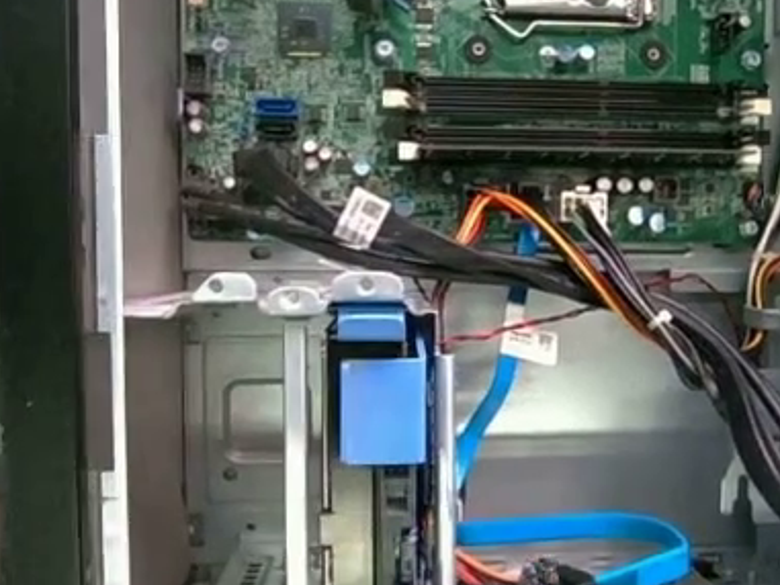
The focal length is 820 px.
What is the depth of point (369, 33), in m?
0.331
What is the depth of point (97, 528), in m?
0.184
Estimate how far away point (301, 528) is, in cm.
20.2
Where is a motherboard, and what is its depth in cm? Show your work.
Position in the image: (449, 1)
Edges: (185, 24), (764, 24)
Apparent span = 764 - 185 = 579 px
Physical span ≈ 24.2 cm
Distance from the camera = focal length × physical span / apparent span = 820 × 24.2 / 579 = 34.3 cm
